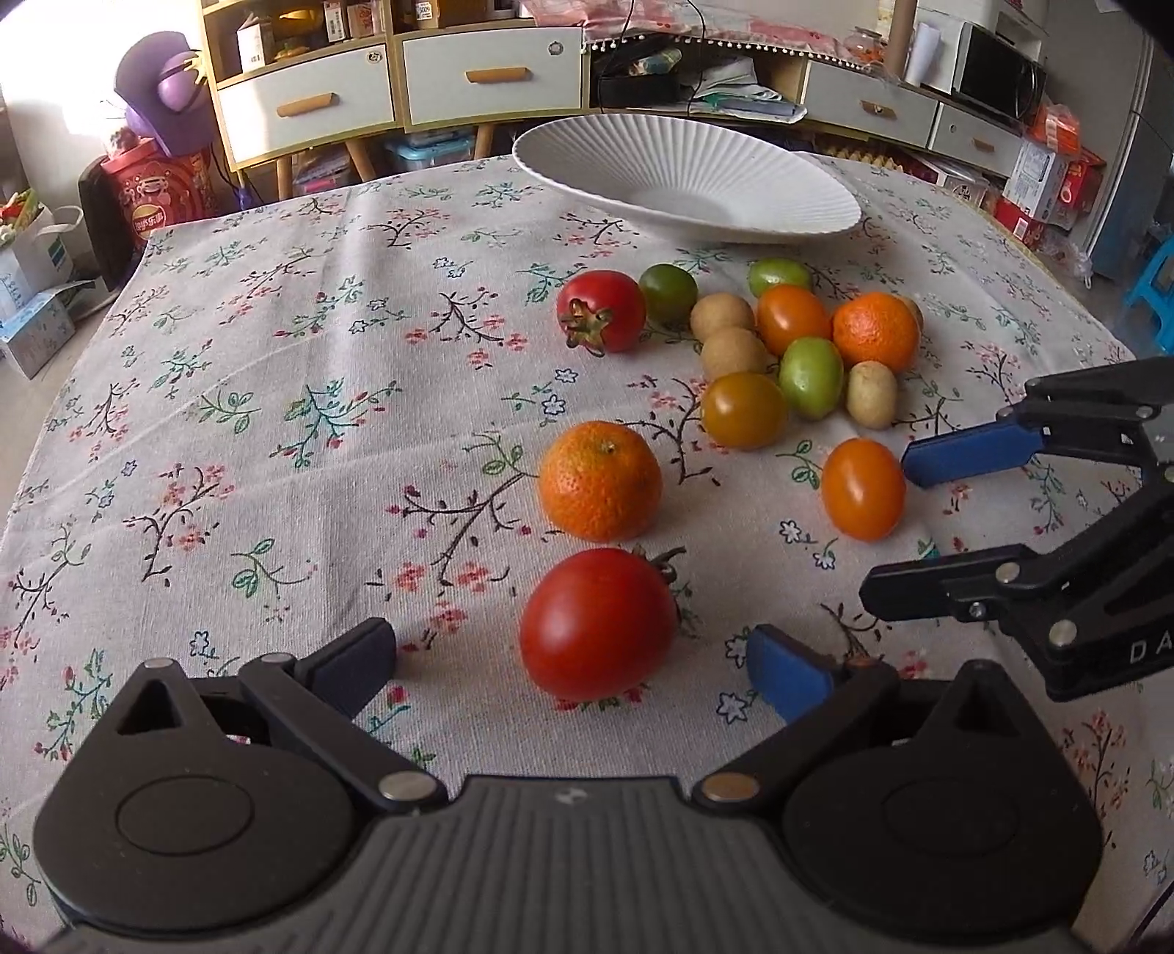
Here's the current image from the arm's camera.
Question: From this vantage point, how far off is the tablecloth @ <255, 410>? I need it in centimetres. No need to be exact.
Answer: 20 centimetres

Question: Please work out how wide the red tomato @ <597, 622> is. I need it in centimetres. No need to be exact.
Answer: 4 centimetres

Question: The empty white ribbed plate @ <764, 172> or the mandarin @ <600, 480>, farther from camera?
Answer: the empty white ribbed plate

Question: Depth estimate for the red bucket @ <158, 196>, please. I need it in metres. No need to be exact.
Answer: 0.82 metres

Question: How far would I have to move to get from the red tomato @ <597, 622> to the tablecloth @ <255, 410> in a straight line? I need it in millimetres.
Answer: 175 millimetres

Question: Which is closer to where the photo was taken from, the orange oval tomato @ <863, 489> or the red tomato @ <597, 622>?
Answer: the red tomato

